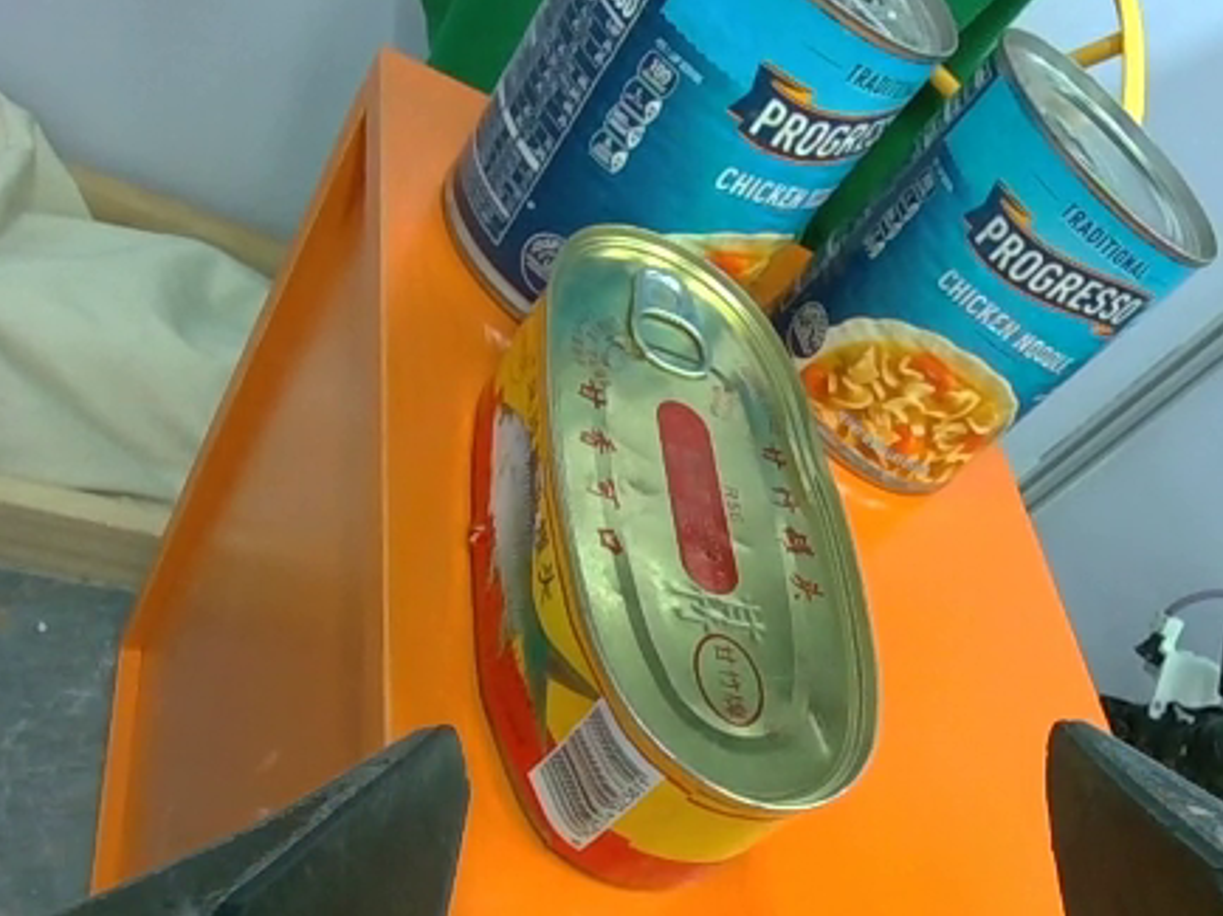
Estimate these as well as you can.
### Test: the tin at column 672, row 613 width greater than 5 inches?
No

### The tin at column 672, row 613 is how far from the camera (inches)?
7.9

